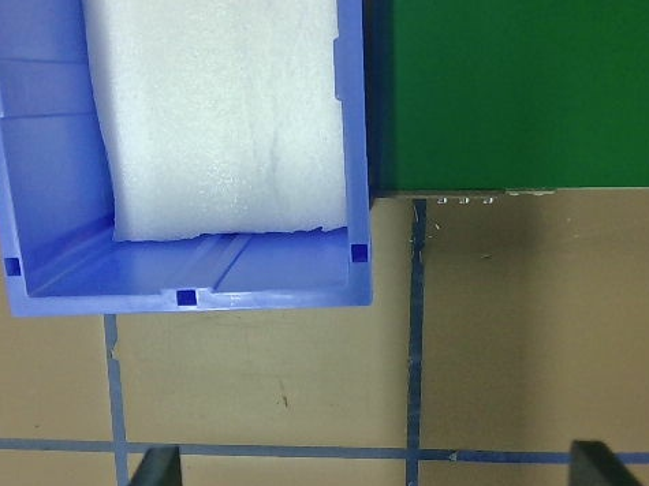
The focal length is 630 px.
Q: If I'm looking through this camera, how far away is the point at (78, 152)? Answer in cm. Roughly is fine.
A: 41 centimetres.
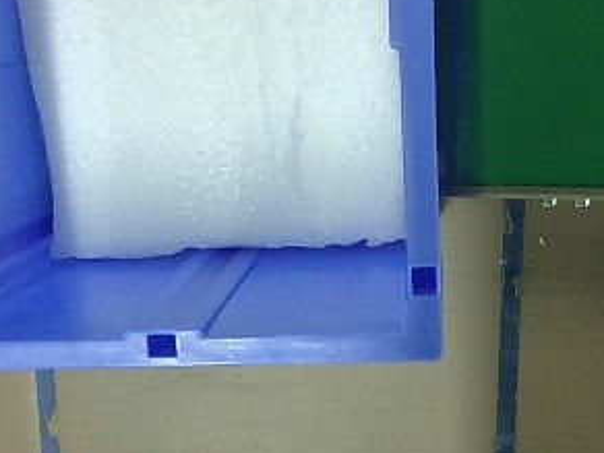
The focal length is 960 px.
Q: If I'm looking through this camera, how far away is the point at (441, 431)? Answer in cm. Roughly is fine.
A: 48 centimetres.
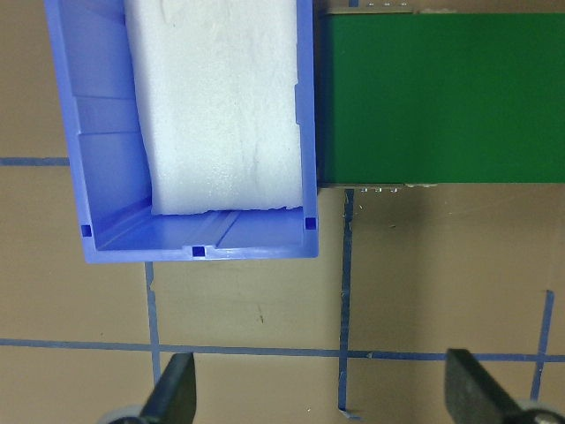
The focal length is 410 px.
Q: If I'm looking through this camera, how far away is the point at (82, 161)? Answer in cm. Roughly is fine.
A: 33 centimetres.
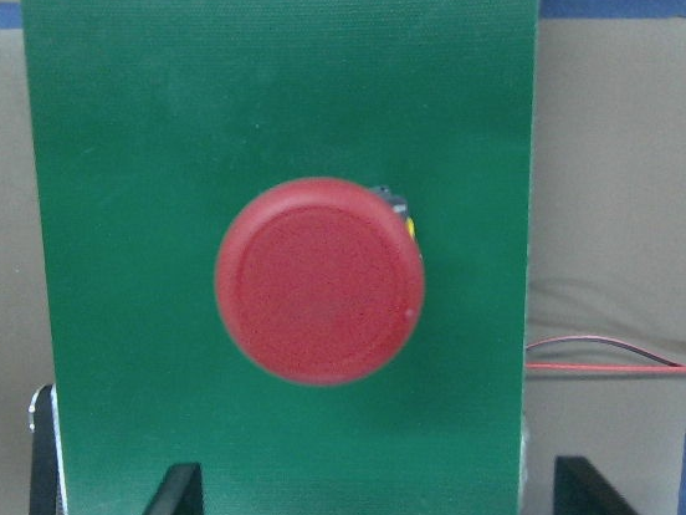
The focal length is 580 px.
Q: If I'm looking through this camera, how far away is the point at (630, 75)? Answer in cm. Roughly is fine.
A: 24 centimetres.
